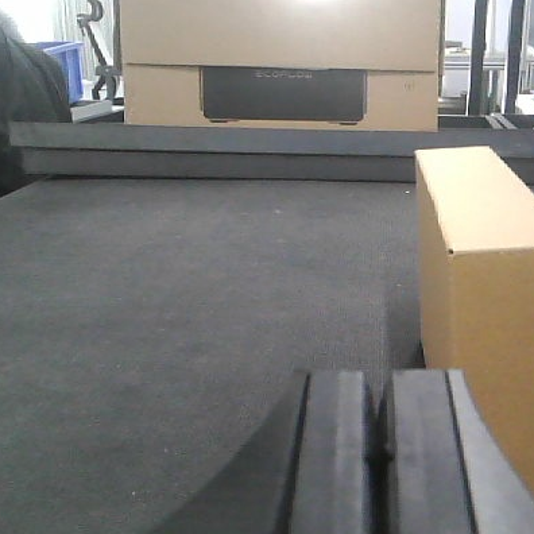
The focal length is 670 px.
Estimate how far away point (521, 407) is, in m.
0.284
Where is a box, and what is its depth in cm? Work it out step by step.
Position in the image: (223, 50)
Endpoints: (121, 47), (437, 55)
Apparent size = √((437 − 121)² + (55 − 47)²) = 316 px
Actual size ≈ 44.9 cm
Depth = focal length × actual size / apparent size = 670 × 44.9 / 316 = 95.2 cm
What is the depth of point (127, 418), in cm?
39.6
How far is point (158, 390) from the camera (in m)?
0.426
